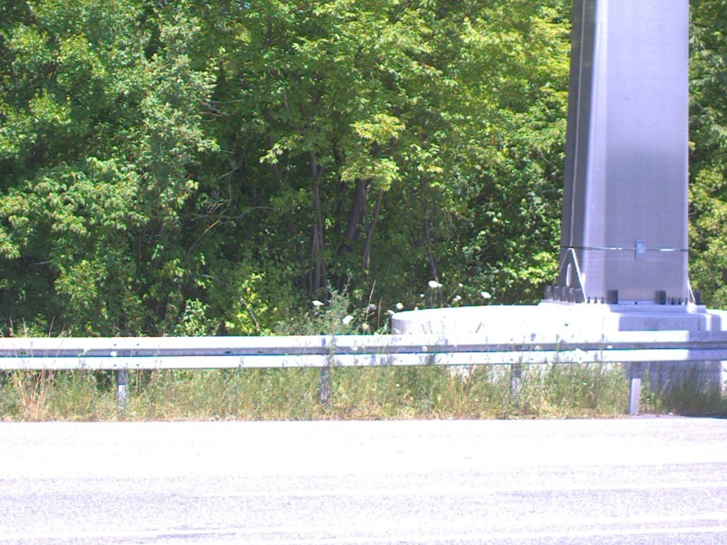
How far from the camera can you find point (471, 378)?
21027 mm

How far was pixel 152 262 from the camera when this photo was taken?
2375cm

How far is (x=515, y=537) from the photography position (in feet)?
35.7

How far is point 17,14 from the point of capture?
73.1ft

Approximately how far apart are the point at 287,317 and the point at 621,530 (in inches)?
507

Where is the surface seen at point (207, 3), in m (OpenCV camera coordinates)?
(-1.73, -2.98, 23.00)

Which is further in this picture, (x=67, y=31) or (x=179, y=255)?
(x=179, y=255)

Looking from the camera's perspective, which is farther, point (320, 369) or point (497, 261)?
point (497, 261)

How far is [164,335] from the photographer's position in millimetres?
23283

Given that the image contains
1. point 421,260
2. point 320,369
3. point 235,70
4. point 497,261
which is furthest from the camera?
point 497,261

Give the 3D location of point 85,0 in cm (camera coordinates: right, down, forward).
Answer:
(-289, -282, 2149)

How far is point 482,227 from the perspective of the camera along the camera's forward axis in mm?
29107

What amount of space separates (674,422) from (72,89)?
283 inches

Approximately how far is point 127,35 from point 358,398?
4568 mm

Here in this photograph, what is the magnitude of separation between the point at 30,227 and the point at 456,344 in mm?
8020

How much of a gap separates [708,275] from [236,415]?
642 centimetres

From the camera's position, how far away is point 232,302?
2437 centimetres

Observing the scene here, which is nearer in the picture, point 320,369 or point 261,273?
point 320,369

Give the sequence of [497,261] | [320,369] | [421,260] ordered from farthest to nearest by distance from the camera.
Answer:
1. [497,261]
2. [421,260]
3. [320,369]

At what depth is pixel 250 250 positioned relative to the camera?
2674cm

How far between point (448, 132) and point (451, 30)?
4.72 ft

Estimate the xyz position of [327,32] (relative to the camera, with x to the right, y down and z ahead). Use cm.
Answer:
(-44, -290, 2520)

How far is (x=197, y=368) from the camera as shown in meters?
20.3
